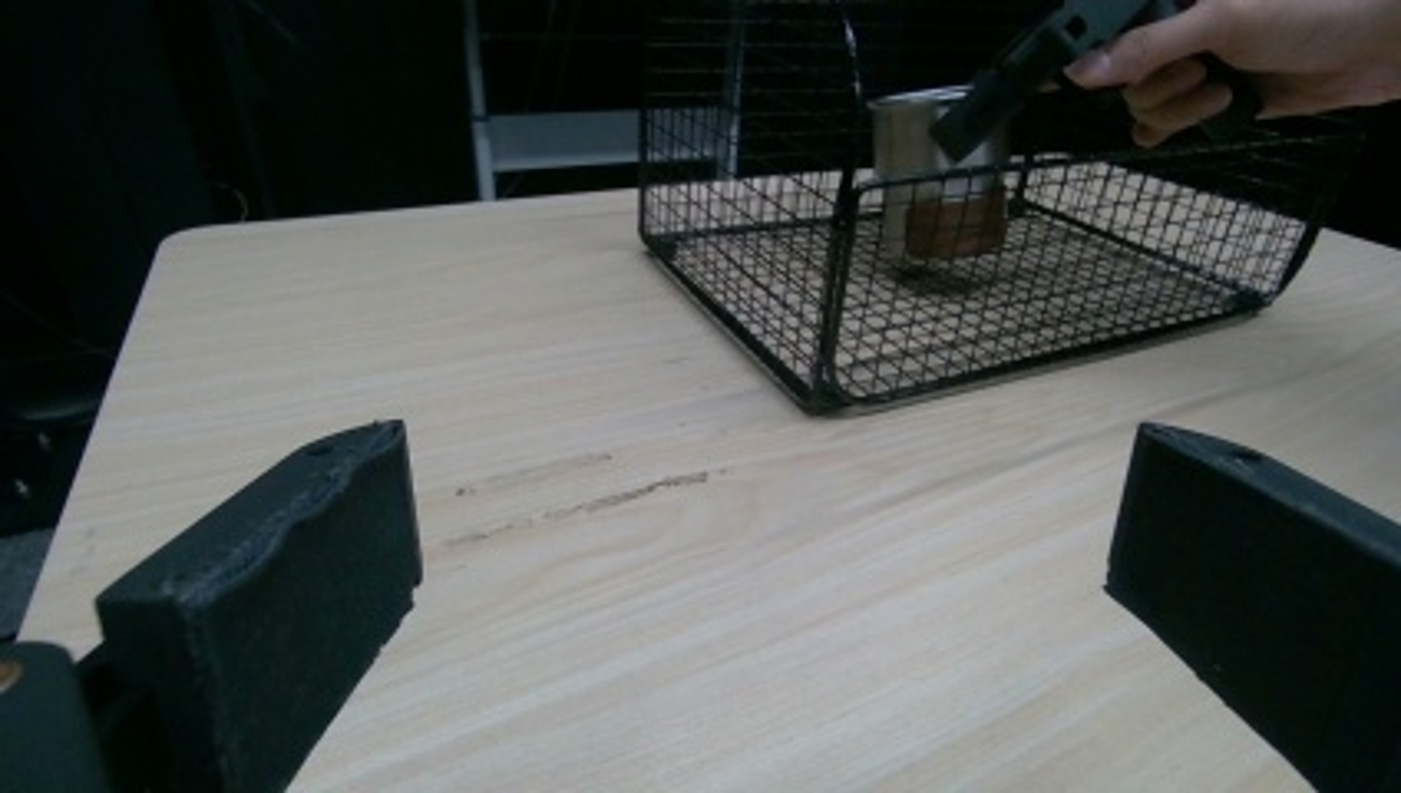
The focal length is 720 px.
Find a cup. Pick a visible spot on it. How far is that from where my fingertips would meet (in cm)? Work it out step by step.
Where the fingertips would meet: pixel (762, 444), depth ≈ 11.4 cm
Cup: pixel (946, 209), depth ≈ 38.7 cm
Forward = object depth - fingertip depth = 38.7 - 11.4 = 27.3 cm
Right of the fingertips ≈ 12.3 cm
Down from the fingertips ≈ -10.9 cm
Distance = sqrt(forward^2 + right^2 + down^2) = sqrt(27.3^2 + 12.3^2 + (-10.9)^2) = 31.9 cm
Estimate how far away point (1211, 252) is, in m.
0.489
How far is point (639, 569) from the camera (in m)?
0.227
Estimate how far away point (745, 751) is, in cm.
17.7
